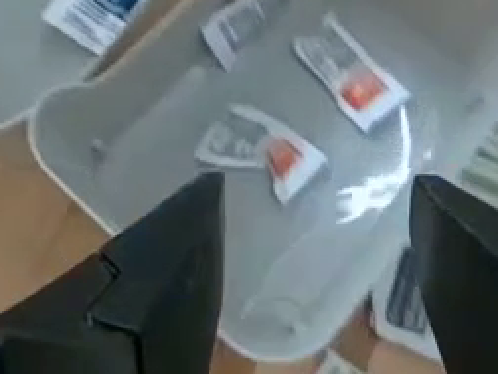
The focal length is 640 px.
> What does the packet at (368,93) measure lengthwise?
5.8 centimeters
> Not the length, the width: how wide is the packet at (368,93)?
2.8 centimeters
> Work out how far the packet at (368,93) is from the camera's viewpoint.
32.8 centimeters
